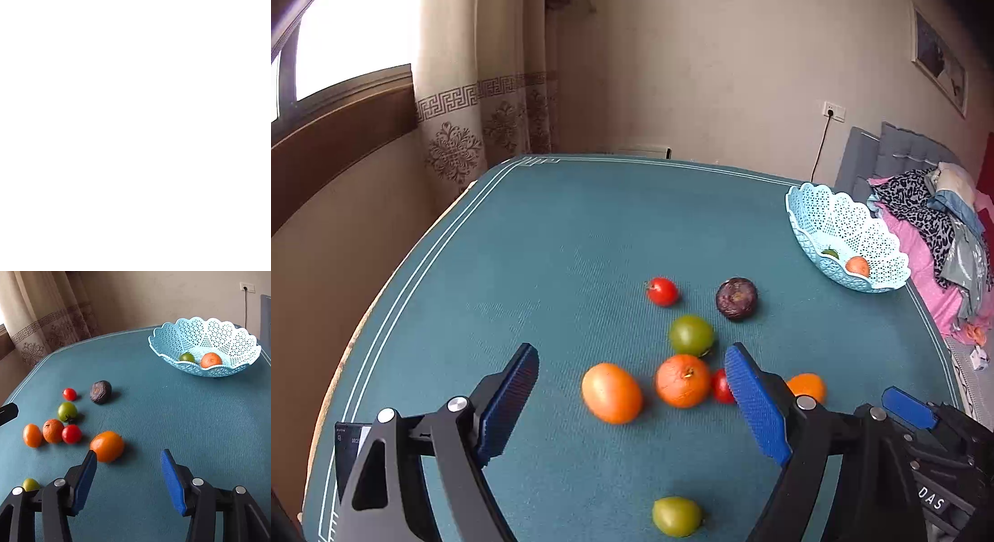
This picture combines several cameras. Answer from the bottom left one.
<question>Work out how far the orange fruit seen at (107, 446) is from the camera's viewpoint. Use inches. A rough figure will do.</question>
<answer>6 inches.</answer>
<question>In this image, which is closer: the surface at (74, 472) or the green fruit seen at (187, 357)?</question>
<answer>The surface at (74, 472).</answer>
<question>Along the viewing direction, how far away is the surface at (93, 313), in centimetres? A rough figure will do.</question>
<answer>127 centimetres.</answer>
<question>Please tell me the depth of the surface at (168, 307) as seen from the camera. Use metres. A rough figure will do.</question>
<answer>1.17 metres.</answer>
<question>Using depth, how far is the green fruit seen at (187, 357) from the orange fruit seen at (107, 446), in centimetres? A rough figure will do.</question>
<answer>20 centimetres.</answer>
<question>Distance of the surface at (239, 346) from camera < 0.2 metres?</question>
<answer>No.</answer>
